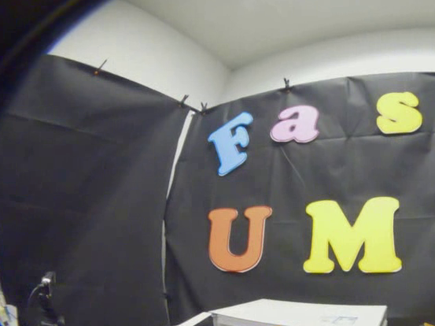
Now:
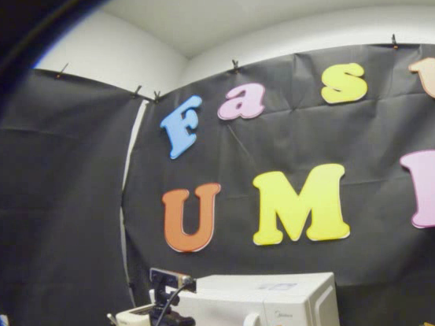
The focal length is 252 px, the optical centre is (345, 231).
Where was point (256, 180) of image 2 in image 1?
[309, 207]
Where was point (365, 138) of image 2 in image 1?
[419, 172]
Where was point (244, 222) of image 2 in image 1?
[294, 248]
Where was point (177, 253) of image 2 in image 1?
[221, 272]
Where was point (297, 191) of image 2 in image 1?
[351, 222]
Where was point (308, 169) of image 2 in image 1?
[363, 201]
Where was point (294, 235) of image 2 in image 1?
[346, 266]
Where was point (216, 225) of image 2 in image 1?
[265, 249]
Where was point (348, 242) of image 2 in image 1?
[399, 276]
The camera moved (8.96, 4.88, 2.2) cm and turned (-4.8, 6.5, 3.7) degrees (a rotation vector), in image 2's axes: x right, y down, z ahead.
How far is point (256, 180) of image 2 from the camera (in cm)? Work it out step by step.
In image 1: (309, 207)
Lens distortion: too large to triangulate
Depth ≈ 89.1 cm
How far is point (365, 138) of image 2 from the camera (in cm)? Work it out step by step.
In image 1: (419, 172)
Lens distortion: too large to triangulate
Depth ≈ 86.4 cm
